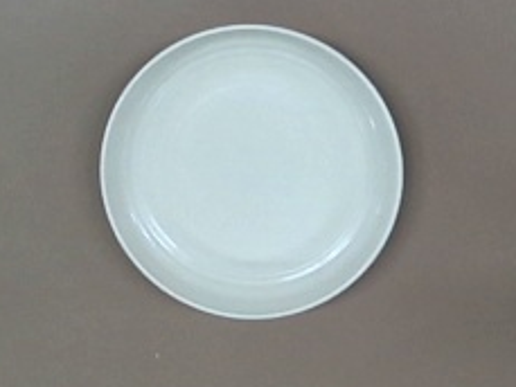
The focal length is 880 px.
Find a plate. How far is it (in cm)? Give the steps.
Position in the image: (251, 160)
Edges: (102, 172), (402, 172)
Size in the image = 402 - 102 = 300 px
Real size ≈ 19.8 cm
Depth = focal length × real size / size in the image = 880 × 19.8 / 300 = 58.1 cm
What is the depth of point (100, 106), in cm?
59.3
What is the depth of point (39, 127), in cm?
59.7
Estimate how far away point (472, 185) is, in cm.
59.7
